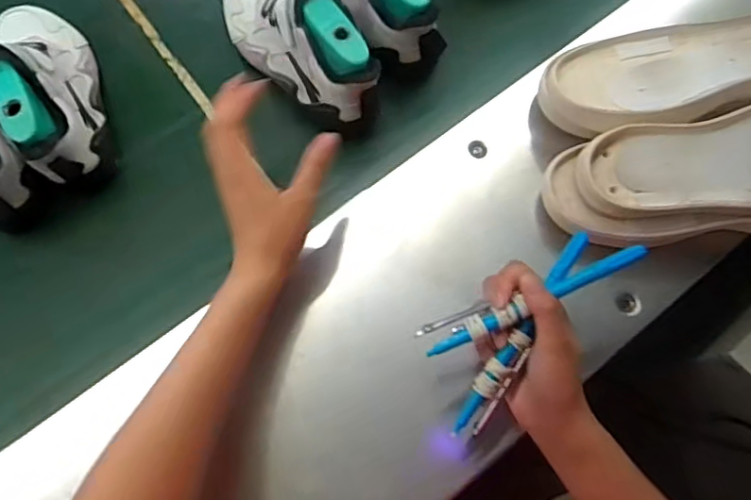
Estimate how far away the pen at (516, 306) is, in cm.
40.7
